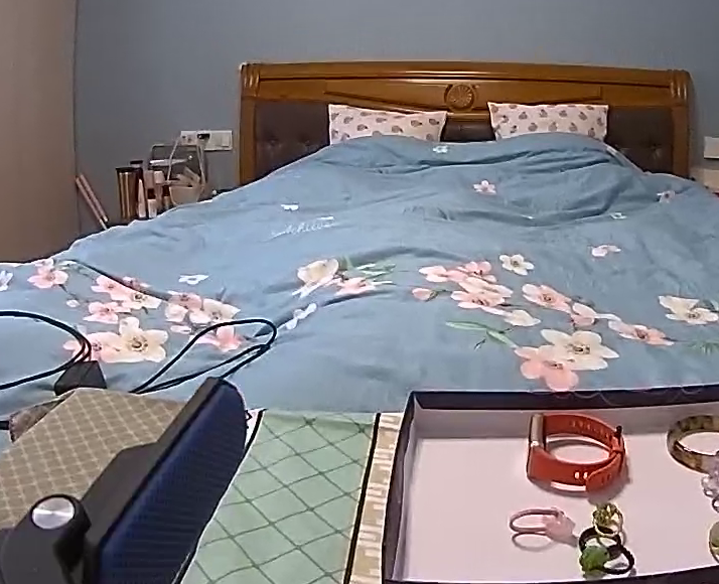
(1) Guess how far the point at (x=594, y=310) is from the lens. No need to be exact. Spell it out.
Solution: eighty-nine centimetres
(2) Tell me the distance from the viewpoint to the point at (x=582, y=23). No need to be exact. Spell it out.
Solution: two hundred eighteen centimetres
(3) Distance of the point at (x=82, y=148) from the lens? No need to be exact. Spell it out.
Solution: two hundred eighty centimetres
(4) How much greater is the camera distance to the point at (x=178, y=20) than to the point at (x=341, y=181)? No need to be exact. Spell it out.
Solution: sixty-four centimetres
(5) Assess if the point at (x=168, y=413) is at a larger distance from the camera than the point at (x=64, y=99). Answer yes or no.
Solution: no
